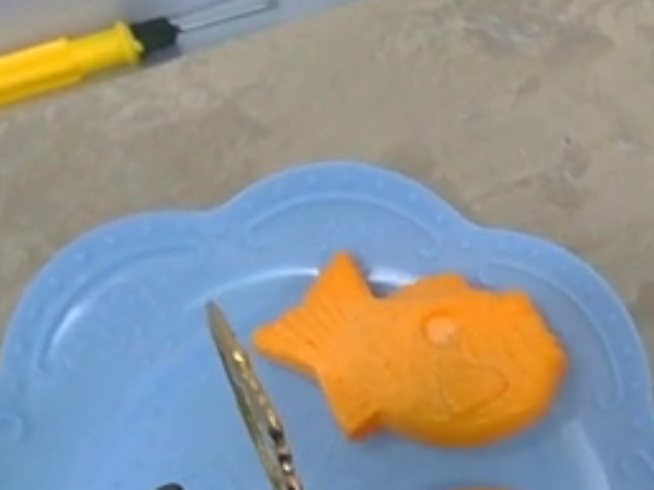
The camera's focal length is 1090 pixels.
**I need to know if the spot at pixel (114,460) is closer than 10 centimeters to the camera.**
Nope

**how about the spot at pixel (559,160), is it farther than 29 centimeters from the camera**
Yep

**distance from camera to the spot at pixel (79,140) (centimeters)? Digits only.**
48

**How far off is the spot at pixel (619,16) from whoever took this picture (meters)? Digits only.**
0.48

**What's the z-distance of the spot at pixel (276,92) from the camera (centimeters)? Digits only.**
48

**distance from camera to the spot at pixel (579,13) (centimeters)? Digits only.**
49

